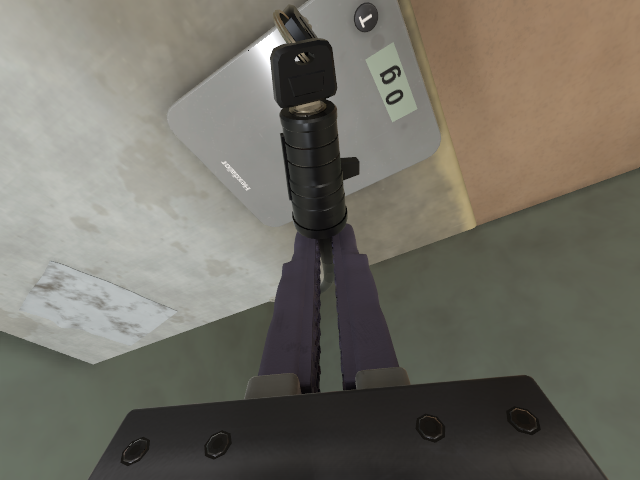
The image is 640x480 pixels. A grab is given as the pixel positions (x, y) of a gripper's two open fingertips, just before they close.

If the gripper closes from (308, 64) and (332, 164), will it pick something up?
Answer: No

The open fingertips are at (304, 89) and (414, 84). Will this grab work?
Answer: No

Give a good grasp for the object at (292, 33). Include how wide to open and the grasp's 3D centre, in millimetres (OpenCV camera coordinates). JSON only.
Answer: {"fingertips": [[259, 121], [385, 118]], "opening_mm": 52, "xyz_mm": [1, -49, 124]}

